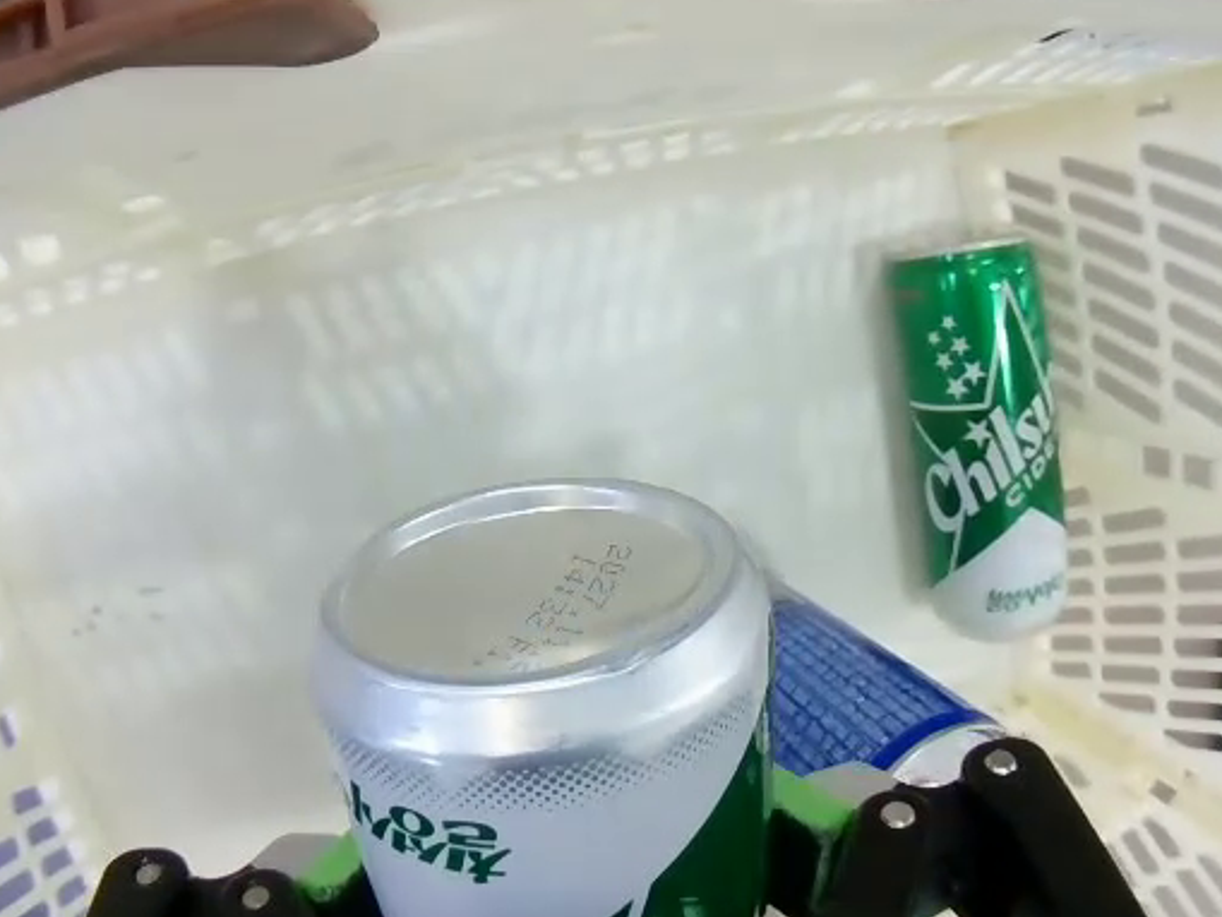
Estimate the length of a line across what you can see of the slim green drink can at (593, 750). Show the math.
True span ≈ 4.7 cm
Endpoints: (337, 764), (761, 741)
Span in the image = √((761 − 337)² + (764 − 741)²) = 425 px
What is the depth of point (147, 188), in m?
0.118
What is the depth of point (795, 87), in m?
0.154
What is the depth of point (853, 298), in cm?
27.8
